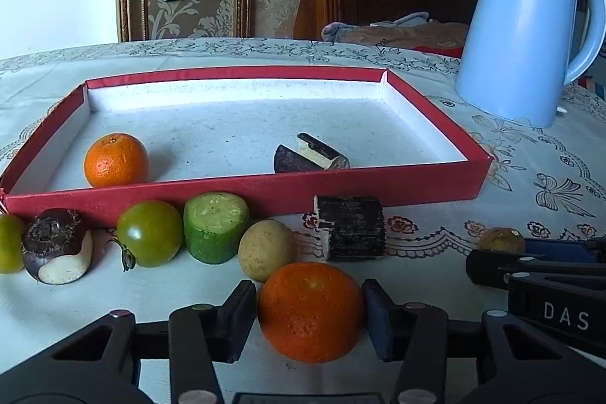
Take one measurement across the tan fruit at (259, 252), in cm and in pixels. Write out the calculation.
Actual size: about 3.0 cm
Endpoints: (240, 266), (291, 230)
Size in the image = sqrt((291 - 240)^2 + (266 - 230)^2) = 62 px
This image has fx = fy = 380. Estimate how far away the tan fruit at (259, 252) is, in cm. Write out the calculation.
Distance = focal length * actual size / size in the image = 380 * 3.0 / 62 = 18.4 cm
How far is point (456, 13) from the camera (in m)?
1.864
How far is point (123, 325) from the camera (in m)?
0.085
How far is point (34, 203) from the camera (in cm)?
17.1
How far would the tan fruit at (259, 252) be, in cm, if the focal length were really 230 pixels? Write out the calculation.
Distance = focal length * actual size / size in the image = 230 * 3.0 / 62 = 11.1 cm
